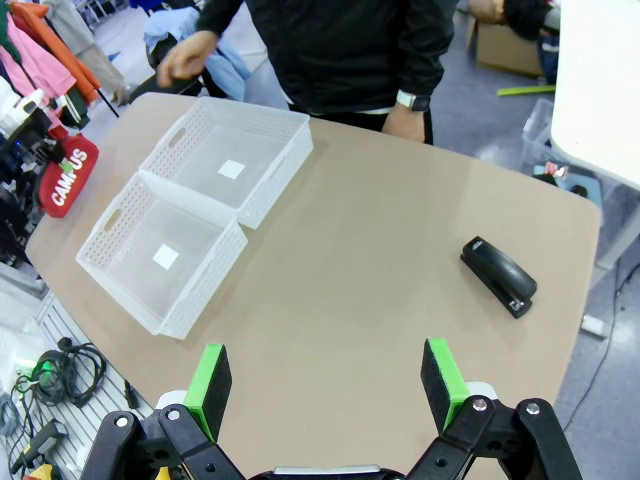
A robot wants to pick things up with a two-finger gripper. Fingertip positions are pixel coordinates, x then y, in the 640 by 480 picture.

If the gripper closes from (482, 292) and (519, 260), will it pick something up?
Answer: Yes

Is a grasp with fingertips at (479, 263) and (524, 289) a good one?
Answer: No

